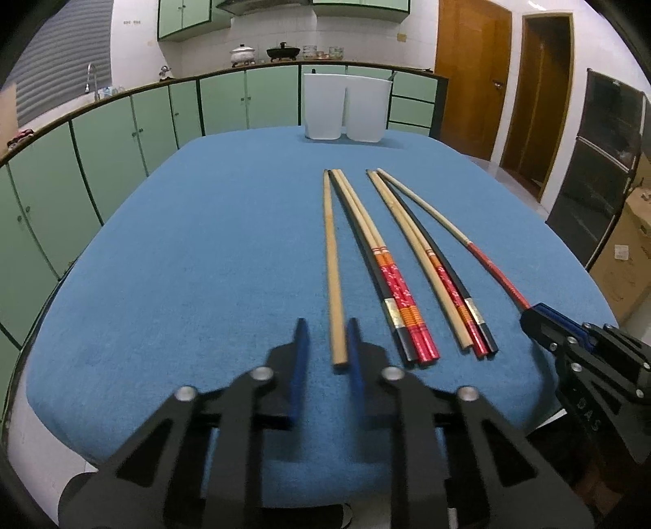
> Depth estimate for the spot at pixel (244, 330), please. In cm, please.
about 12.8 centimeters
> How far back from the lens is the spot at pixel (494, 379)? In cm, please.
about 10.5 centimeters
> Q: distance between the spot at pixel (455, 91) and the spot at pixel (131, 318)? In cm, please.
about 295.3 centimeters
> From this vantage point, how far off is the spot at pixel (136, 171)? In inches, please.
about 46.3 inches
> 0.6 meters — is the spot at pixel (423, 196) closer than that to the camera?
yep
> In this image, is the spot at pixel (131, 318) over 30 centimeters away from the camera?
nope
